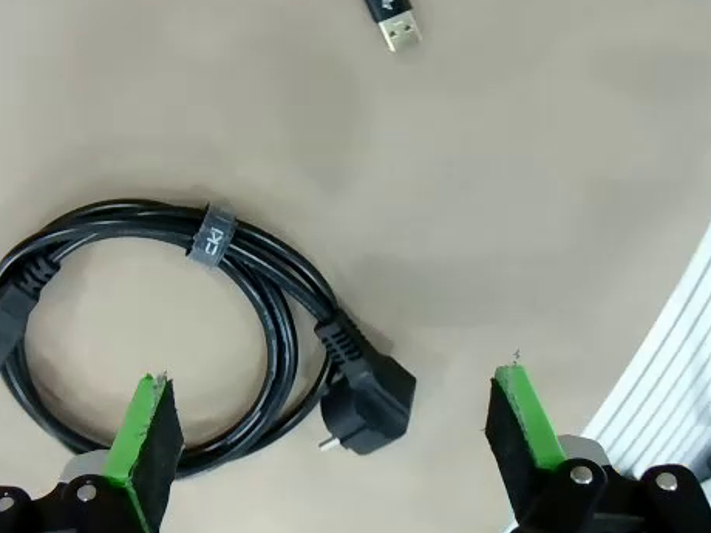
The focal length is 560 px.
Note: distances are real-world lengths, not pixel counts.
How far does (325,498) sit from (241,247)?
0.16 meters

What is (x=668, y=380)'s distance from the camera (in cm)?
52.3

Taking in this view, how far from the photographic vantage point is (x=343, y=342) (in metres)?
0.22

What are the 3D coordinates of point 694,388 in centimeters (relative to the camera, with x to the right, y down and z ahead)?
(38.1, 14.0, 54.1)

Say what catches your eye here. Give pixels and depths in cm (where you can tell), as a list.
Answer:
- power cord coil (214,237)
- table (537,200): 23.9 cm
- USB cable (390,13)

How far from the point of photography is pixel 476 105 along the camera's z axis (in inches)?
8.52

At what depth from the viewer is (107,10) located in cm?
17.7

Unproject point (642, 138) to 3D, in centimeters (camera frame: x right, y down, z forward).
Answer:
(13.5, -5.9, 23.5)

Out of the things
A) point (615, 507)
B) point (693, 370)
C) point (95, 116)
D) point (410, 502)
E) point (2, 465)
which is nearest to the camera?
point (615, 507)

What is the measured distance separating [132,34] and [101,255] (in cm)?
9.0

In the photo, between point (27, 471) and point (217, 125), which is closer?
point (217, 125)

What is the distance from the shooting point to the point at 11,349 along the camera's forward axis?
0.20 meters

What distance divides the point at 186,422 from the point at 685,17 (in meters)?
0.31

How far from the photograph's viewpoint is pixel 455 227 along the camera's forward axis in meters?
0.24

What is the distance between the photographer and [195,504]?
282mm

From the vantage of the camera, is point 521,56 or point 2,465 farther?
point 2,465

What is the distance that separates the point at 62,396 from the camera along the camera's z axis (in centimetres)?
24.0

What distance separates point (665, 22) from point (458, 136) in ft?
0.39
